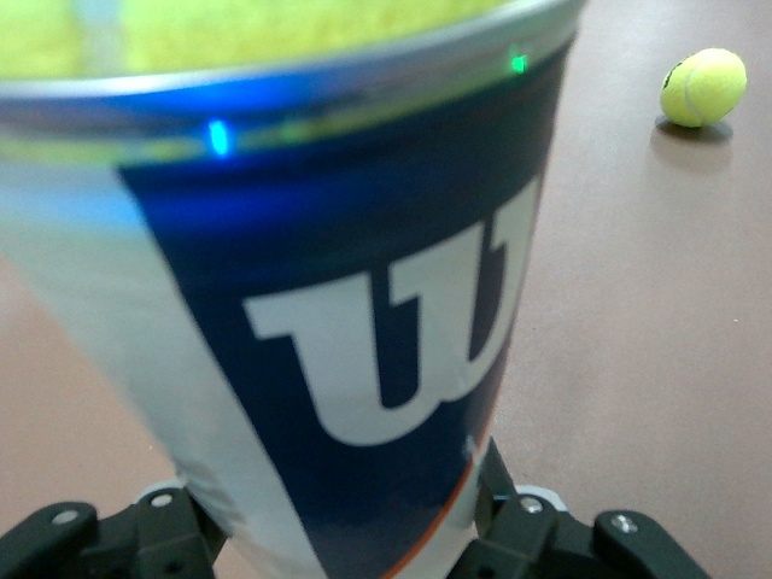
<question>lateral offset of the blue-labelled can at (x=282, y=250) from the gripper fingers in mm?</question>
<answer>left 4 millimetres</answer>
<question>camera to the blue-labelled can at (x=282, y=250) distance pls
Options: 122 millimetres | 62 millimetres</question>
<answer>62 millimetres</answer>
